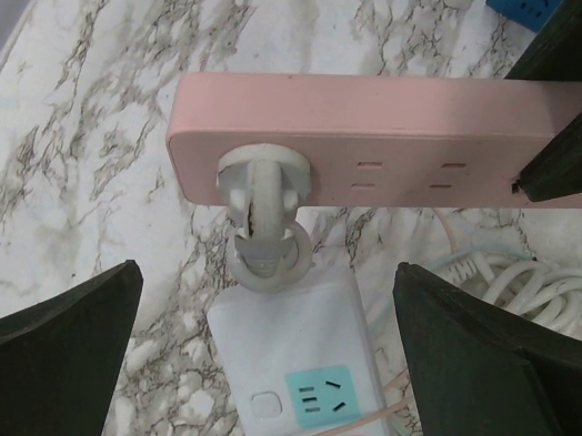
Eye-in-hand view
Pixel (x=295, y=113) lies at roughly 13.0 cm from the camera.
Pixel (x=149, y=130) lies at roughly 39.7 cm from the camera.
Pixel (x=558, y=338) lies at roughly 8.5 cm from the camera.
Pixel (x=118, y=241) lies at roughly 39.0 cm from the camera.
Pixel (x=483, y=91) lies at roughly 13.9 cm from the camera.
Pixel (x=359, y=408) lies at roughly 22.4 cm from the camera.
